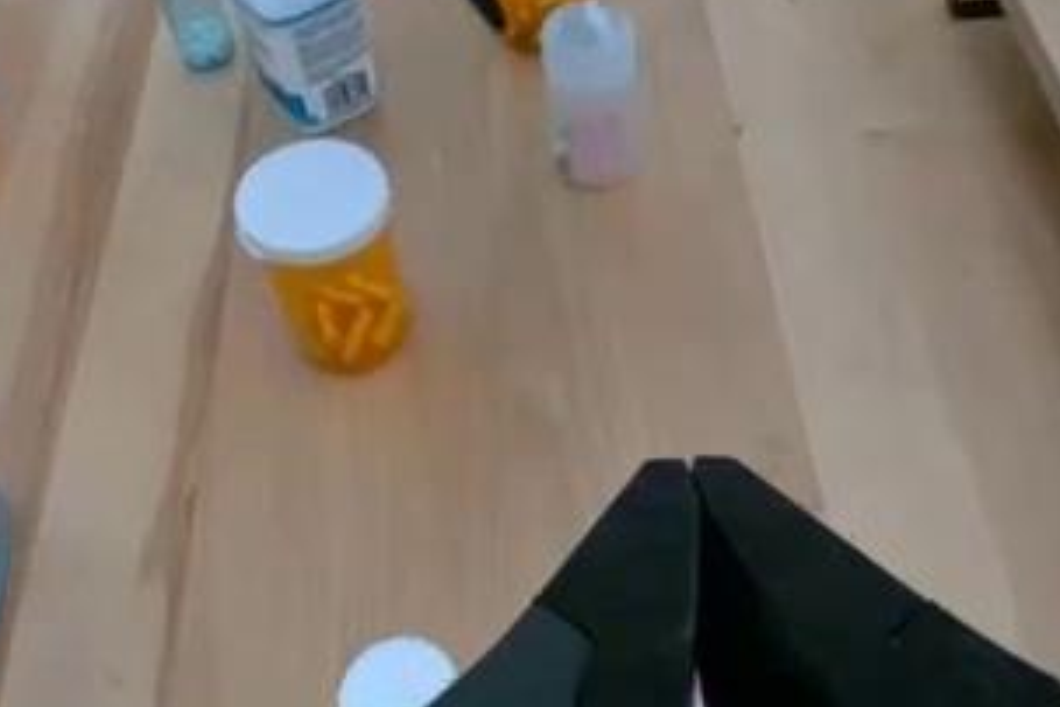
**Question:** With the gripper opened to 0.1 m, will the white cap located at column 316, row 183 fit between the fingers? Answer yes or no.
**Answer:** Yes.

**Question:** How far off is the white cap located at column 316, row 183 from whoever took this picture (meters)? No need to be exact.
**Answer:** It's roughly 0.33 m from the lens.

